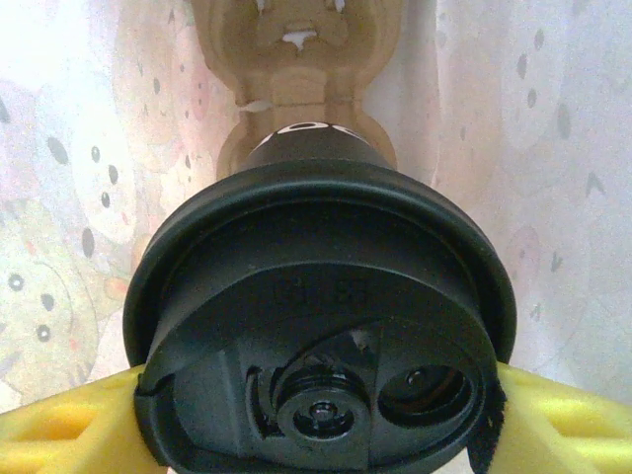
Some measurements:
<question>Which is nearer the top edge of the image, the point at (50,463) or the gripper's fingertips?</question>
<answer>The gripper's fingertips</answer>
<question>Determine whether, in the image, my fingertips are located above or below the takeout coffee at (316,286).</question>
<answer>Below</answer>
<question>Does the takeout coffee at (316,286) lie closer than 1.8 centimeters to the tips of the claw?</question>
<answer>No</answer>
